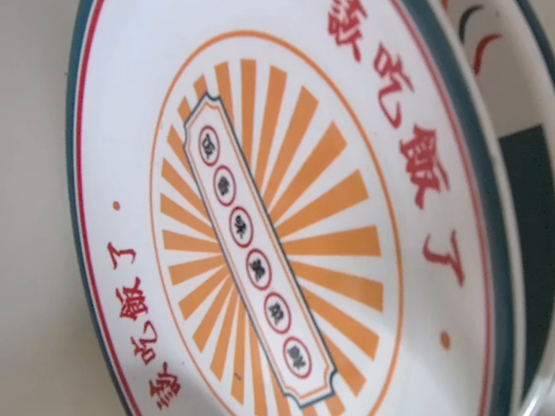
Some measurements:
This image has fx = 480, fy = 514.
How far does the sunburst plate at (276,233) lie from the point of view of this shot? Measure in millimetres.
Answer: Around 137 millimetres.
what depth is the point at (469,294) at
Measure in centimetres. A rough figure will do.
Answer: Approximately 8 centimetres.
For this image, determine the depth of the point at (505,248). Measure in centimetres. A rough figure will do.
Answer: 7 centimetres from the camera.
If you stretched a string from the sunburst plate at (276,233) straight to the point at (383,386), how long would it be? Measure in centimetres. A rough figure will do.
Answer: About 5 centimetres, straight-line.
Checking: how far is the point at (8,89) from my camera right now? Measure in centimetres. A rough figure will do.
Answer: The depth is 20 centimetres.
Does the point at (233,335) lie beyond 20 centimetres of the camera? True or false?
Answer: false
